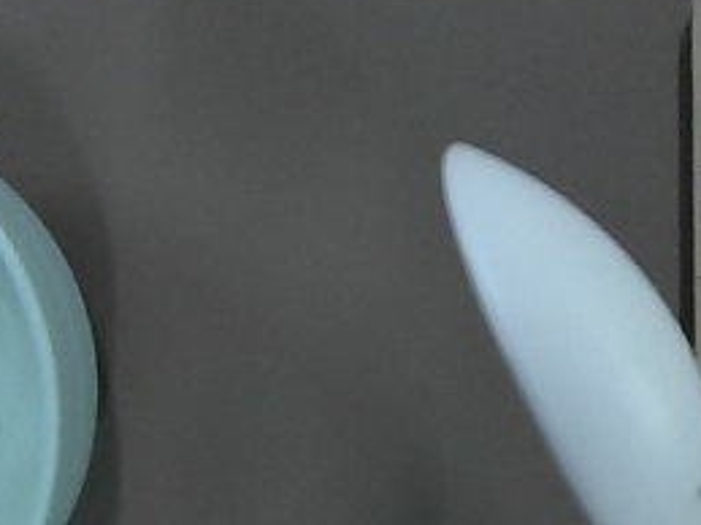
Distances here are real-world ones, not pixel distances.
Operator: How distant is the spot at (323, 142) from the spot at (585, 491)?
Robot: 16 centimetres.
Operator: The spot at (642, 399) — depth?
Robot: 16 centimetres.
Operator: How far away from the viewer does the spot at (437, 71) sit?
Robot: 29 centimetres.
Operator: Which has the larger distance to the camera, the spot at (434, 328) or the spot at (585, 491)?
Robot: The spot at (434, 328).
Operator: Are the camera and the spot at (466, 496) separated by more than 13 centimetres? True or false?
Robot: True.
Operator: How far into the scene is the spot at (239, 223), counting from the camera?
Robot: 31 centimetres.
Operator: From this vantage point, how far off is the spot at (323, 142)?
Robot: 30 centimetres.
